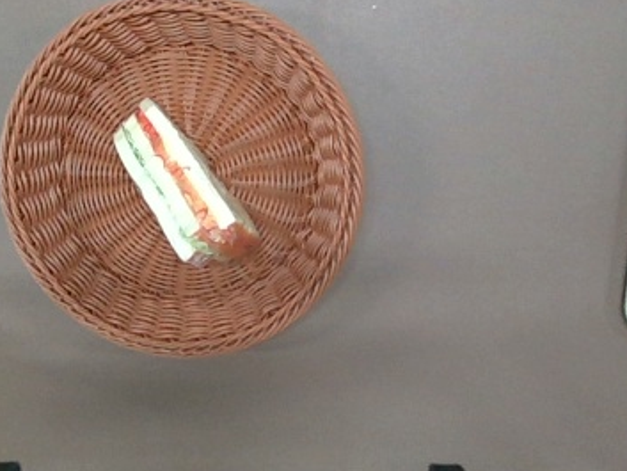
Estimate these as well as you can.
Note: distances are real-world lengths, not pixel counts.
[INFO] Euclidean distance the spot at 588,269 to the spot at 247,230: 32.5cm
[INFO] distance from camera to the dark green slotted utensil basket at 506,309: not in this picture
[INFO] the sandwich depth value: 50.8cm
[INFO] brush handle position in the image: not found
